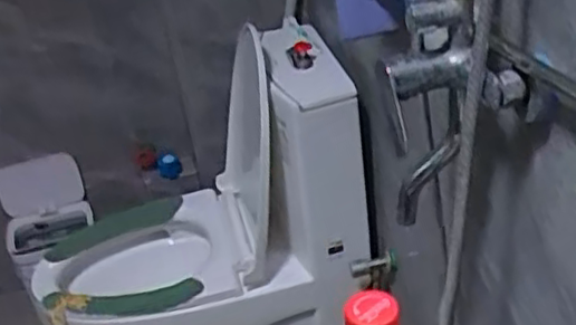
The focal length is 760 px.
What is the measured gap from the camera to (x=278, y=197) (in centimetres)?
149.6

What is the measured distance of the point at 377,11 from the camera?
3.834ft

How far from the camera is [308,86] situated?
1439 mm

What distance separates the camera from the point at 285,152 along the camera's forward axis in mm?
1407

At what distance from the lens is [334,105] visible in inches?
52.90

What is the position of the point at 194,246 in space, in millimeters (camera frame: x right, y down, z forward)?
(-213, 191, 1726)

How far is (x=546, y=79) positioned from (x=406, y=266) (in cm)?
80.3

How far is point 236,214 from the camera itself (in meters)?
1.712

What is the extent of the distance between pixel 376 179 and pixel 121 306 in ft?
1.839

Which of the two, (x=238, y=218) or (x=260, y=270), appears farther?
(x=238, y=218)

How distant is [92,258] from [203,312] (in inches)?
13.07

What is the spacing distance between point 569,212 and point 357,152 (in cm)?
65.5

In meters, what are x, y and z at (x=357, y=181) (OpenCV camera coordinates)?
(0.127, 0.035, 1.383)

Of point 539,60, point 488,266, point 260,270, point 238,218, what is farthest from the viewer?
point 238,218

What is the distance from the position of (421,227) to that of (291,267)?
0.277m

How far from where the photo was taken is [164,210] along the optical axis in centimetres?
169.1

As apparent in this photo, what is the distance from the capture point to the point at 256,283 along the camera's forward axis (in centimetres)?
150.5

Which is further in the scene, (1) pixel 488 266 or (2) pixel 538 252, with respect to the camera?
(1) pixel 488 266

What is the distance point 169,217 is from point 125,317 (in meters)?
0.311

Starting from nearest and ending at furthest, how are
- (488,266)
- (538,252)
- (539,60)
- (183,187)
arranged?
(539,60), (538,252), (488,266), (183,187)

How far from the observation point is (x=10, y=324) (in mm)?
1912

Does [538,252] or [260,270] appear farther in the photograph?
[260,270]

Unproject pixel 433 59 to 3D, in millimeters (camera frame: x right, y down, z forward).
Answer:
(148, -104, 779)
